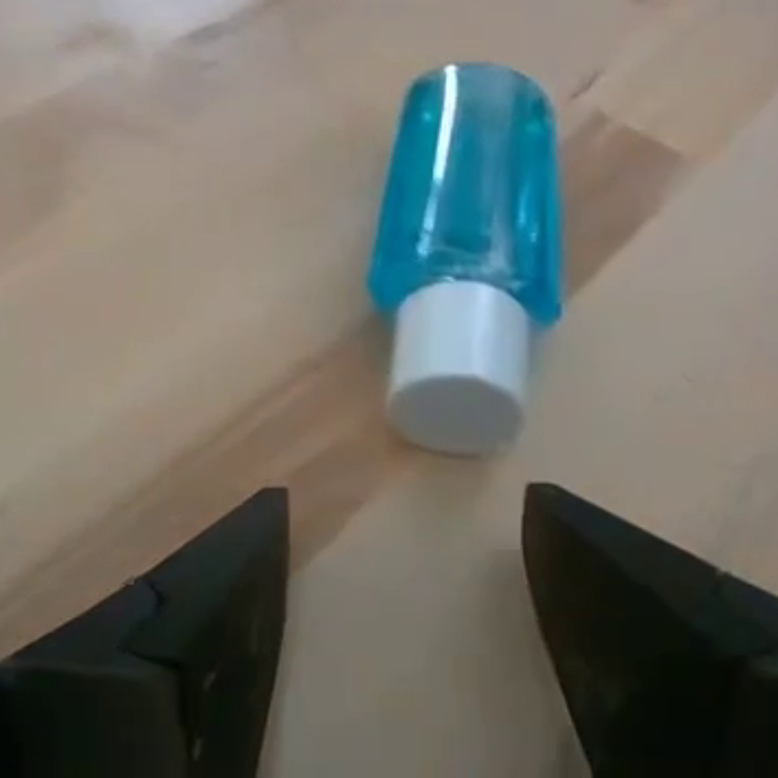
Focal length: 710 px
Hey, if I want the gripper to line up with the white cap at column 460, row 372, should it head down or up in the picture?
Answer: Up.
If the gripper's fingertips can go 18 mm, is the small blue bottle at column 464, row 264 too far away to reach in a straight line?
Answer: Yes.
